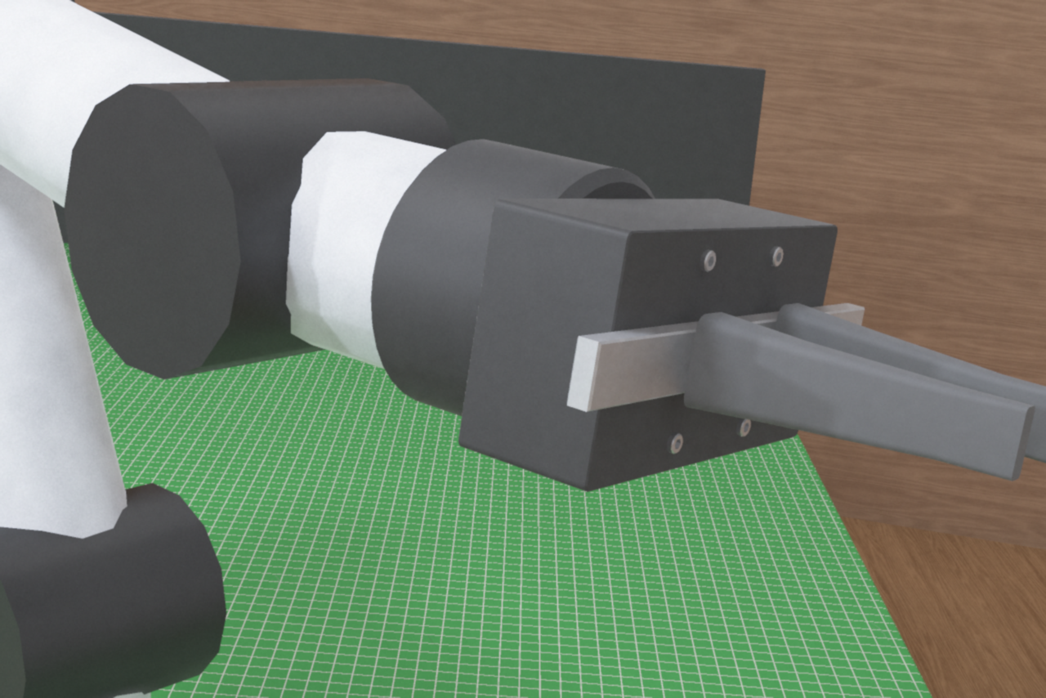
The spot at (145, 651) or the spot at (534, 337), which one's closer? the spot at (534, 337)
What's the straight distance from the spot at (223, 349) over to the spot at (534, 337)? ~11.3 cm
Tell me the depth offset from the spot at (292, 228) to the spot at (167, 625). ~17.8 cm
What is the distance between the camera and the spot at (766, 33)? ~296.9 cm
